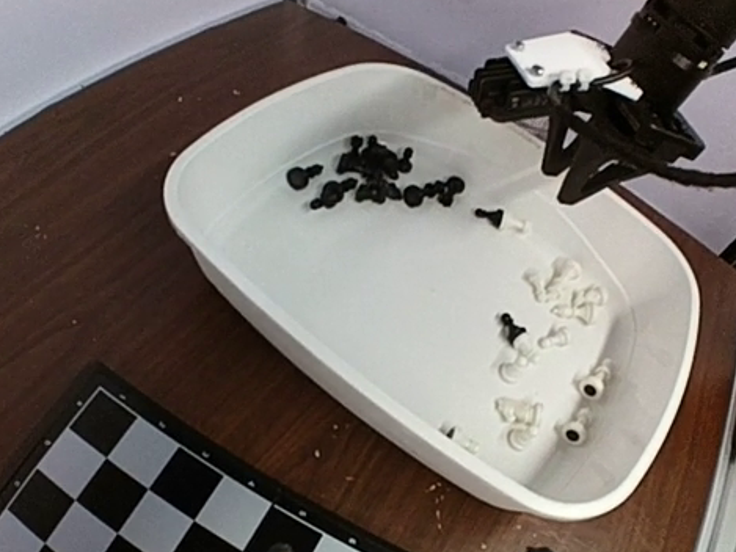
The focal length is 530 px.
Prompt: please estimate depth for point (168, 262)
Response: 37.4 centimeters

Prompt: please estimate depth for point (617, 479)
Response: 25.7 centimeters

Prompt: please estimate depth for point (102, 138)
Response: 44.1 centimeters

